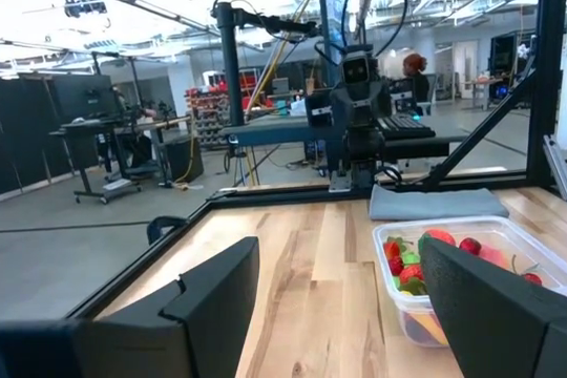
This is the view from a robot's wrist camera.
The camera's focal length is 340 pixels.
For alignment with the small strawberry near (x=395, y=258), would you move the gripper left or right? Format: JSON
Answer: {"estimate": "right"}
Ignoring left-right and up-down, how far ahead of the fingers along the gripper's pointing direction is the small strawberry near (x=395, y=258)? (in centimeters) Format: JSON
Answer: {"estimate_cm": 26.5}
